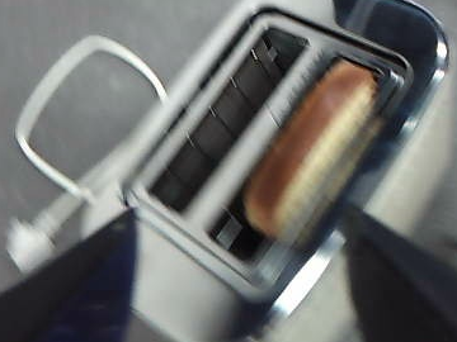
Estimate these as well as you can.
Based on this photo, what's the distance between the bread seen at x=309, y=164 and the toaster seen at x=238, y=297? 81 millimeters
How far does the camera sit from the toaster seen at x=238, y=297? 308 millimeters
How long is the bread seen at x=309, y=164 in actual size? 109 millimeters
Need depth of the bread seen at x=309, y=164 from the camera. 308 millimeters
